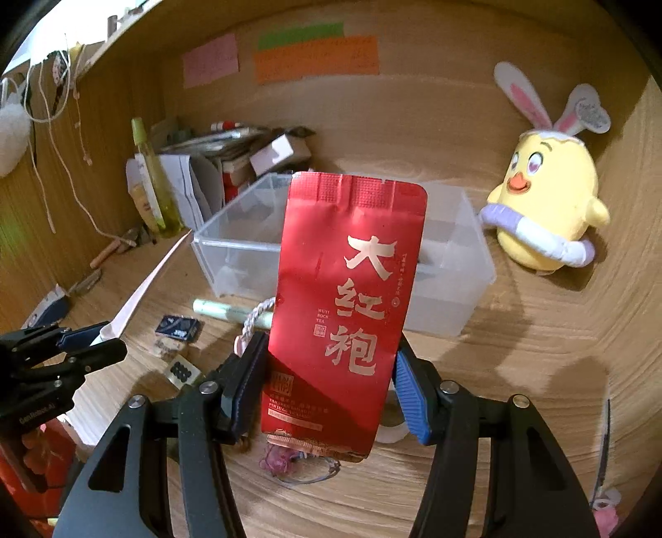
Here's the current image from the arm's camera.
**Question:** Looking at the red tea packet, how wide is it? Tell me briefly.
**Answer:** About 5.0 centimeters, judging by the image.

